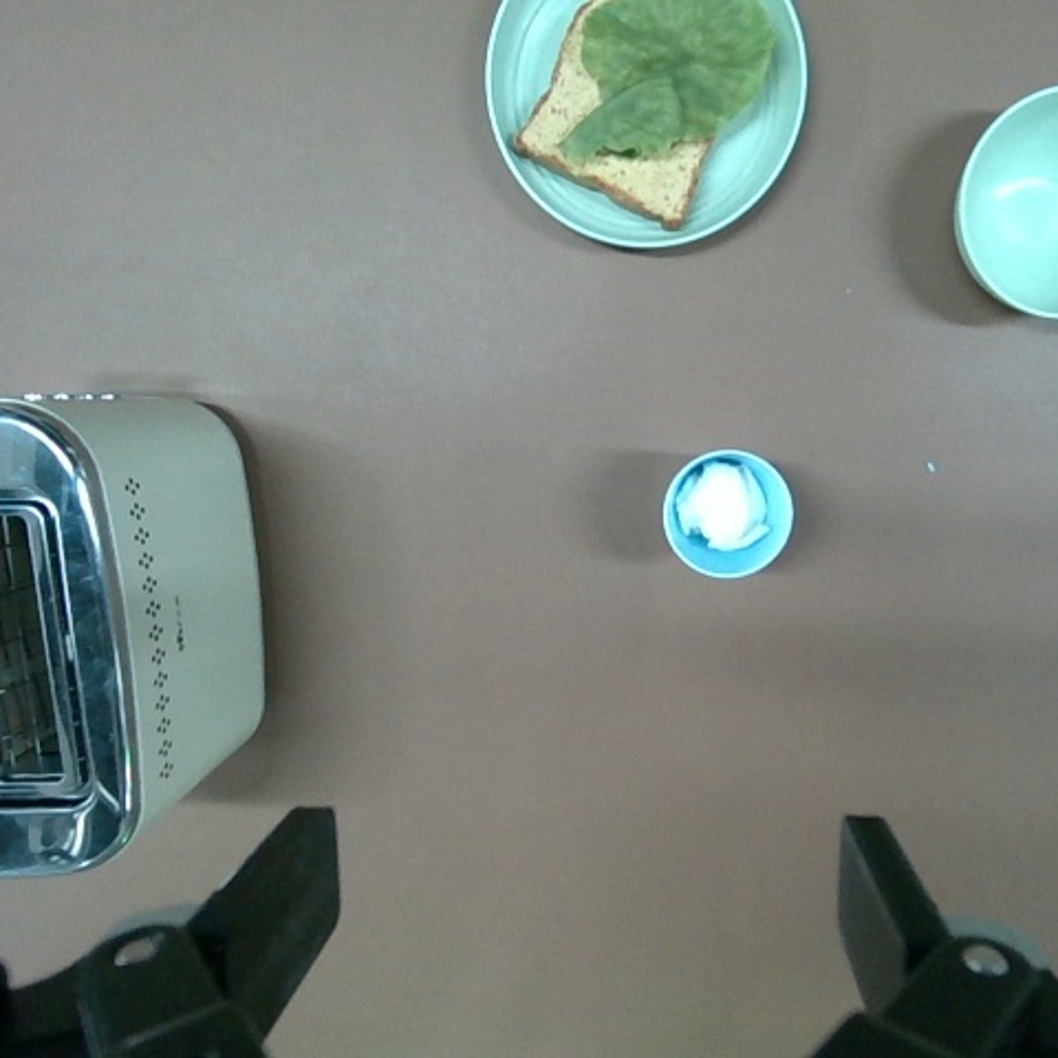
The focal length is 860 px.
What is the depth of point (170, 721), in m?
0.48
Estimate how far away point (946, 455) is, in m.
0.59
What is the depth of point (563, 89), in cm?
52.9
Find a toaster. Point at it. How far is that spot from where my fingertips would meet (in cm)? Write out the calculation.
Where the fingertips would meet: pixel (590, 861), depth: about 16.4 cm
Toaster: pixel (95, 600), depth: about 42.6 cm
Forward = object depth - fingertip depth = 42.6 - 16.4 = 26.2 cm
Right of the fingertips: about -26.5 cm
Down from the fingertips: about -3.1 cm
Total distance = sqrt(forward^2 + right^2 + down^2) = sqrt(26.2^2 + (-26.5)^2 + (-3.1)^2) = 37.4 cm
